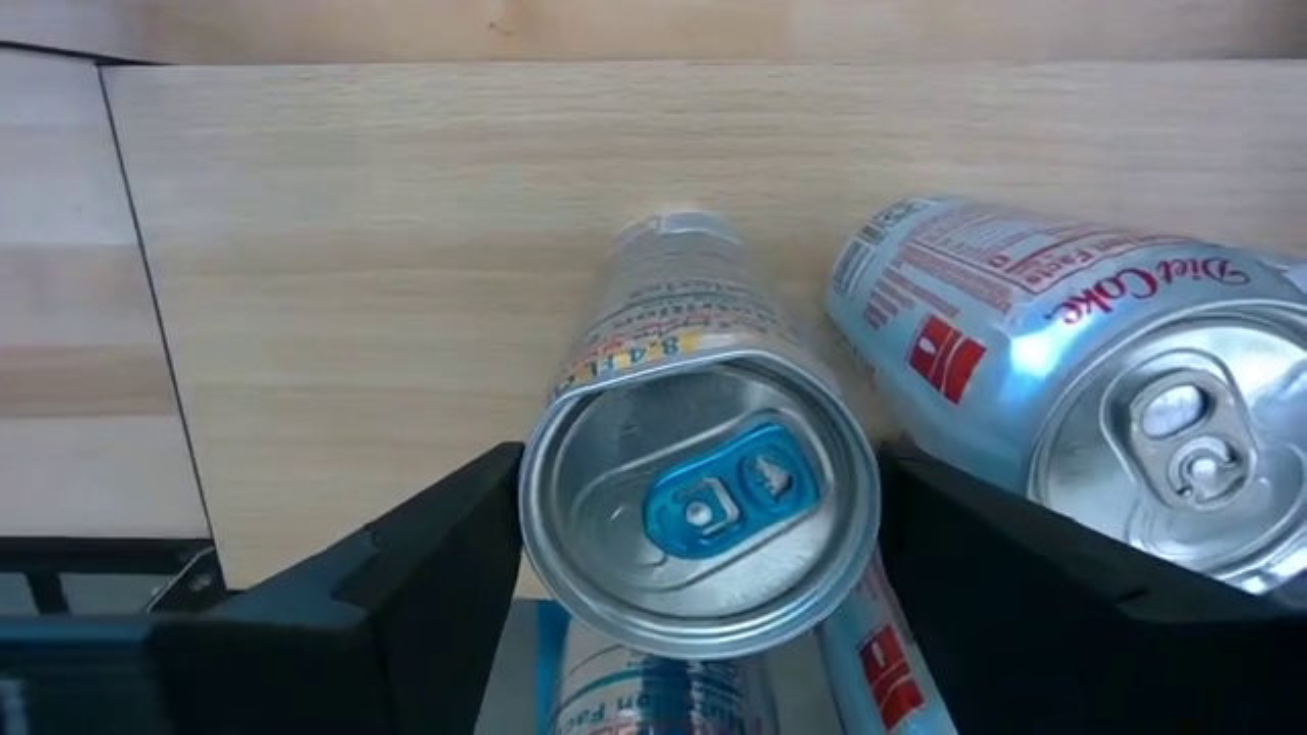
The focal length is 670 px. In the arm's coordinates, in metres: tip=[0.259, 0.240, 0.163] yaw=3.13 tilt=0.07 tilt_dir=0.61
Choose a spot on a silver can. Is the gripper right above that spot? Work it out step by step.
Silver can: pixel (701, 488)
Spot straight below the gripper: (712, 482)
Gap right in the image ≈ -0.002 m
Gap up in the image ≈ 0.007 m
Image right, in the arm's axes = (cos(yaw), sin(yaw)) = (cos(3.13), sin(3.13)) = (-1.000, 0.012)
Image up, in the arm's axes = (-sin(yaw), cos(yaw)) = (-0.012, -1.000)
Move = gap right × image right + gap up × image up = -0.002 × (-1.000, 0.012) + 0.007 × (-0.012, -1.000) = (0.002, -0.007) m
New position = tip + move = (0.259, 0.240) + (0.002, -0.007) = (0.261, 0.233) m
Length of the move = √(0.002² + (-0.007)²) = 0.007 m
Lined up (within 0.02 m)? 0.007 < 0.02, so yes
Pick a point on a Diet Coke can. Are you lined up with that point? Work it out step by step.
Diet Coke can: pixel (879, 674)
Spot straight below the gripper: (712, 482)
Gap right in the image ≈ 0.042 m
Gap up in the image ≈ -0.065 m
Image right, in the arm's axes = (cos(yaw), sin(yaw)) = (cos(3.13), sin(3.13)) = (-1.000, 0.012)
Image up, in the arm's axes = (-sin(yaw), cos(yaw)) = (-0.012, -1.000)
Move = gap right × image right + gap up × image up = 0.042 × (-1.000, 0.012) + (-0.065) × (-0.012, -1.000) = (-0.041, 0.066) m
New position = tip + move = (0.259, 0.240) + (-0.041, 0.066) = (0.218, 0.306) m
Length of the move = √((-0.041)² + 0.066²) = 0.078 m
Lined up (within 0.02 m)? 0.078 ≥ 0.02, so no
